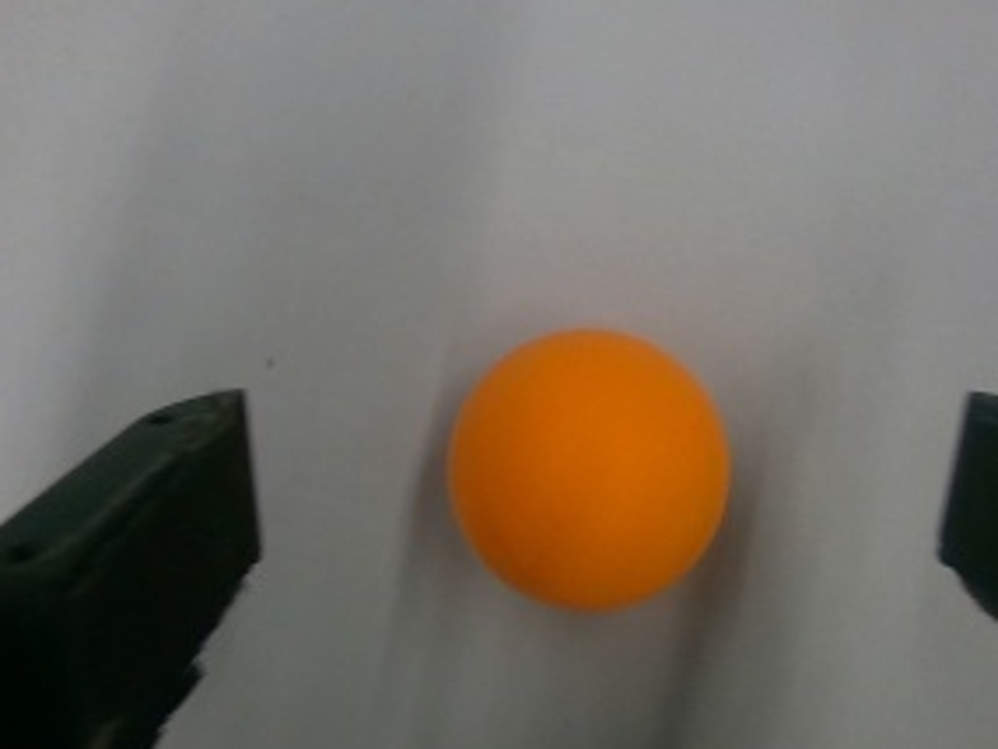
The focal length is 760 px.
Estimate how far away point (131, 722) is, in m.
0.067
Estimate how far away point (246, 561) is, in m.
0.089
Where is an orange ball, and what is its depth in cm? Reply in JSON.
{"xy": [586, 439], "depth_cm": 9.9}
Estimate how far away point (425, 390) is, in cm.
13.9
